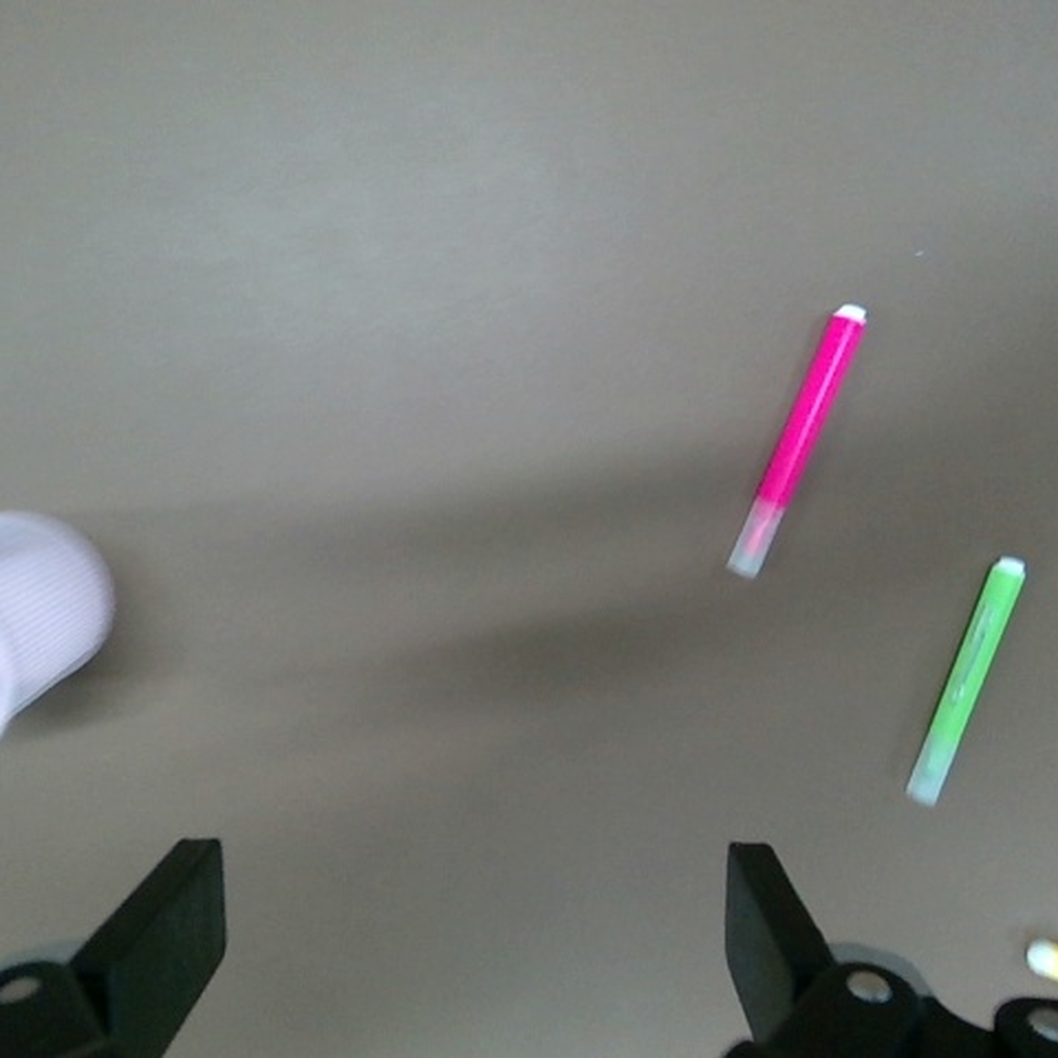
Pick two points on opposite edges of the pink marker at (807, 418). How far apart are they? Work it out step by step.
Actual span ~ 13.3 cm
Opposite edges: (742, 573), (854, 307)
Apparent span = sqrt((854 - 742)**2 + (573 - 307)**2) = 289 px
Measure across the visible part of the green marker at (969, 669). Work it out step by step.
Actual span ~ 13.6 cm
Opposite edges: (917, 801), (1014, 557)
Apparent span = sqrt((1014 - 917)**2 + (801 - 557)**2) = 263 px
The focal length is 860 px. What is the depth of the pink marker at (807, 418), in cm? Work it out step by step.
Depth = focal length * actual span / apparent span = 860 * 13.3 / 289 = 39.6 cm
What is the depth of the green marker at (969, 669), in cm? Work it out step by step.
Depth = focal length * actual span / apparent span = 860 * 13.6 / 263 = 44.5 cm
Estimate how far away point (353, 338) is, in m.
0.380
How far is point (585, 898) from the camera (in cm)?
44.8
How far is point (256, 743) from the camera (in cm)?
41.6
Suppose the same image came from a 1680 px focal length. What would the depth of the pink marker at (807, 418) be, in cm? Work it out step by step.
Depth = focal length * actual span / apparent span = 1680 * 13.3 / 289 = 77.3 cm
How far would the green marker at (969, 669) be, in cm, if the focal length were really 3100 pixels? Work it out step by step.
Depth = focal length * actual span / apparent span = 3100 * 13.6 / 263 = 160.3 cm
